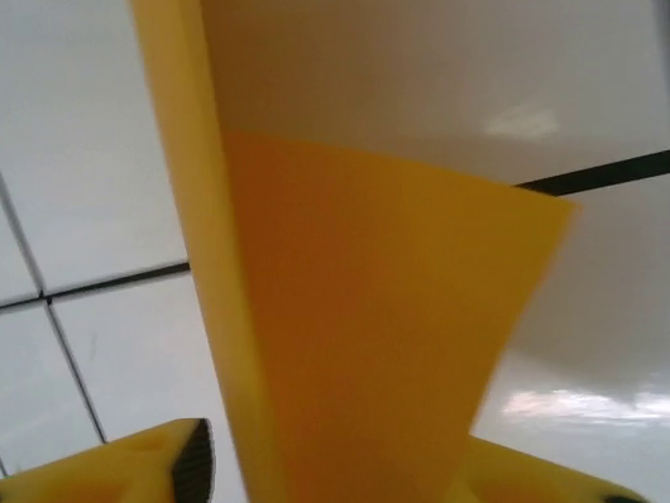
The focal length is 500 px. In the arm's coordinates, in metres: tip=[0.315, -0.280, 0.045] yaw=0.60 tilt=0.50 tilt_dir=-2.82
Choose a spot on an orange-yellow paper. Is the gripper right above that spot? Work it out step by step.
Orange-yellow paper: pixel (364, 281)
Going straight down, the gripper lands at: (345, 384)
Error right in the image: about -0.001 m
Error up in the image: about 0.021 m
Image right, in the arm's axes = (cos(yaw), sin(yaw)) = (cos(0.60), sin(0.60)) = (0.825, 0.565)
Image up, in the arm's axes = (-sin(yaw), cos(yaw)) = (-0.565, 0.825)
Move = error right * image right + error up * image up = -0.001 * (0.825, 0.565) + 0.021 * (-0.565, 0.825) = (-0.013, 0.017) m
Goal = tip + move = (0.315, -0.280) + (-0.013, 0.017) = (0.302, -0.263) m
Length of the move = sqrt((-0.013)^2 + 0.017^2) = 0.021 m
Lined up (within 0.02 m)? 0.021 >= 0.02, so no
